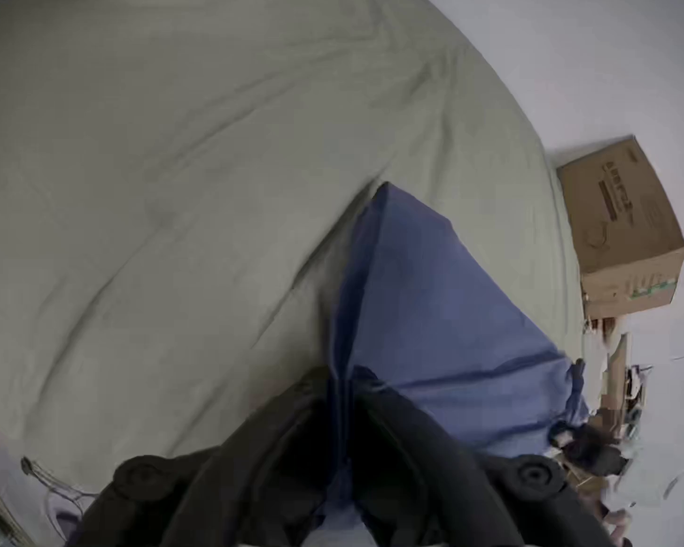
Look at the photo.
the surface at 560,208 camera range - 689 millimetres
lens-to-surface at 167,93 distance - 93 millimetres
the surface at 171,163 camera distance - 94 millimetres
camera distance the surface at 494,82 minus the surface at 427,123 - 341 millimetres
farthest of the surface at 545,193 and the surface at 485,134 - the surface at 545,193
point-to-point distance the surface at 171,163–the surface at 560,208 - 1021 millimetres
